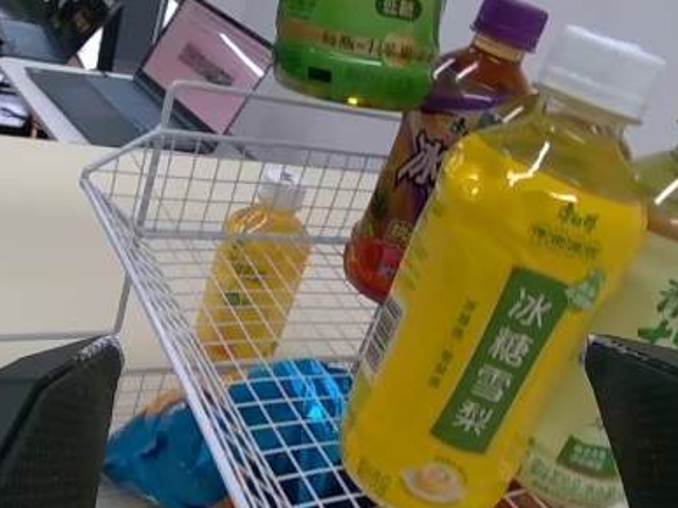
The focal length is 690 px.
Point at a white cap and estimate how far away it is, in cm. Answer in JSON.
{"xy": [607, 72], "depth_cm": 18.6}
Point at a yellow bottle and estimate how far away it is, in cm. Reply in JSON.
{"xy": [529, 233], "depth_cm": 19.2}
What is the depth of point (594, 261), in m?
0.196
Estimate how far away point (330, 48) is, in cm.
24.5
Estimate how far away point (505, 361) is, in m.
0.211
